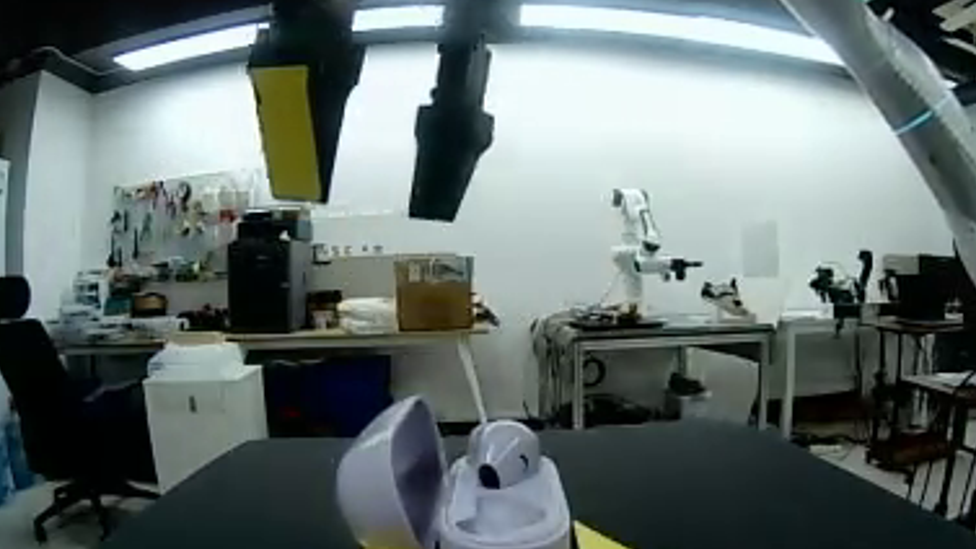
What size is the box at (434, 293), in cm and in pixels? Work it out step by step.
Physical span ≈ 34.5 cm
Endpoints: (434, 255), (434, 330)
Span in the image = 330 - 255 = 75 px
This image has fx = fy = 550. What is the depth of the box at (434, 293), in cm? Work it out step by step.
Distance = focal length * physical span / span in the image = 550 * 34.5 / 75 = 253.0 cm
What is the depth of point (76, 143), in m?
2.752
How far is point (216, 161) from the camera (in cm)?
295.6
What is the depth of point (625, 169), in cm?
312.7
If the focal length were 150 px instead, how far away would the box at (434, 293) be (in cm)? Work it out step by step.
Distance = focal length * physical span / span in the image = 150 * 34.5 / 75 = 69.0 cm
